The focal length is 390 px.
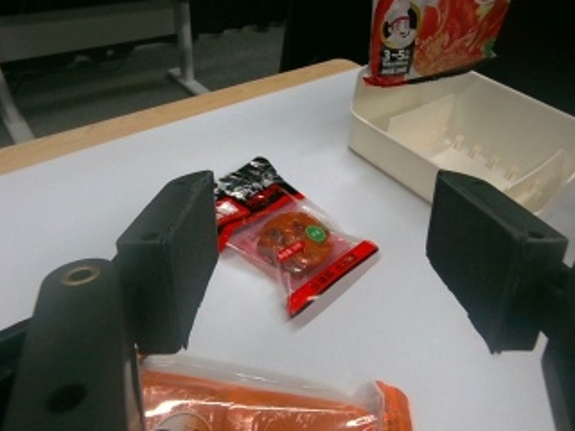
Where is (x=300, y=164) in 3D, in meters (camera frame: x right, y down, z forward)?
(0.015, -0.057, 0.436)

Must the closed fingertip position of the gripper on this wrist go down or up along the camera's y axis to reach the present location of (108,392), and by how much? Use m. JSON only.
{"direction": "down", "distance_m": 0.027}

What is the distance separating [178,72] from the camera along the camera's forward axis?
1999 mm

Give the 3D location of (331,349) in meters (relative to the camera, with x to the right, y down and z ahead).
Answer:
(0.031, 0.095, 0.276)

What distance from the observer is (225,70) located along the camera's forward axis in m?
2.15

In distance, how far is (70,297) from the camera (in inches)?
2.60

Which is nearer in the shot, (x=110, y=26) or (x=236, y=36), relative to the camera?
(x=110, y=26)

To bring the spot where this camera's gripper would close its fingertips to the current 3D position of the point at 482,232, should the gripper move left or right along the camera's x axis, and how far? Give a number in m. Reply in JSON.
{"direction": "right", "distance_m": 0.034}

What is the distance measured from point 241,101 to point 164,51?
79.18 inches

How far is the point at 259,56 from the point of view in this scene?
2357 millimetres

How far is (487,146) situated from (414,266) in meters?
0.21

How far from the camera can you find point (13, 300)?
0.918ft

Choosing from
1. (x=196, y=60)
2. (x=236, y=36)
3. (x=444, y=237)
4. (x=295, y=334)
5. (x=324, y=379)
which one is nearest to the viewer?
(x=444, y=237)

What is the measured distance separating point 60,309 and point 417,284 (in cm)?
30.4

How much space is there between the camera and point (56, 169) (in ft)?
1.27

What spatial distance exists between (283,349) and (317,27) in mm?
1476

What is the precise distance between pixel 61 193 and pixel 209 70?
6.320 feet

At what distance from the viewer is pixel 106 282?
69 mm

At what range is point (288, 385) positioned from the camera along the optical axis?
0.25 m

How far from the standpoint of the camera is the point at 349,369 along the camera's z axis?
266 millimetres

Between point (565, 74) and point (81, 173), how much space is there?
759mm

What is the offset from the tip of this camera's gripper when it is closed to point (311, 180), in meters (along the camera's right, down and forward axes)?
(0.018, -0.033, 0.310)

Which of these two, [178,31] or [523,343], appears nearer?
[523,343]

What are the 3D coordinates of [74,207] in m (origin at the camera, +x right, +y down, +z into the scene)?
(-0.190, -0.007, 0.353)

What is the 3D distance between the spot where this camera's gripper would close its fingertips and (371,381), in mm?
199

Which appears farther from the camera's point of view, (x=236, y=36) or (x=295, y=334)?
(x=236, y=36)

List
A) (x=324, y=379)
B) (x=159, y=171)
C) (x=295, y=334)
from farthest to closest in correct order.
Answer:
1. (x=159, y=171)
2. (x=295, y=334)
3. (x=324, y=379)
